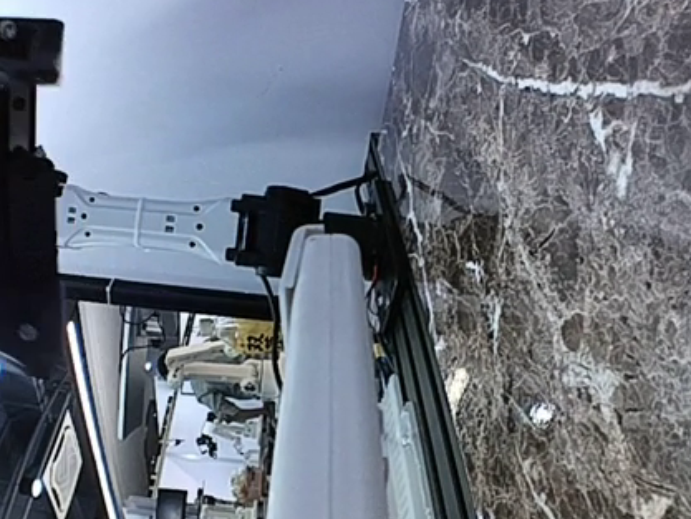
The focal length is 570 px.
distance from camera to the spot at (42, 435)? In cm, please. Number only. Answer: 456.2
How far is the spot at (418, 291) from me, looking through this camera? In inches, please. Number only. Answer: 17.7
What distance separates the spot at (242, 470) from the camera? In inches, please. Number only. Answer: 137.0
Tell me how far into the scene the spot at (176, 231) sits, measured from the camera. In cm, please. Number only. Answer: 52.2
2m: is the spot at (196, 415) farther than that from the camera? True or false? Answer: true
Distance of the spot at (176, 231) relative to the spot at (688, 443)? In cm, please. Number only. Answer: 47.0
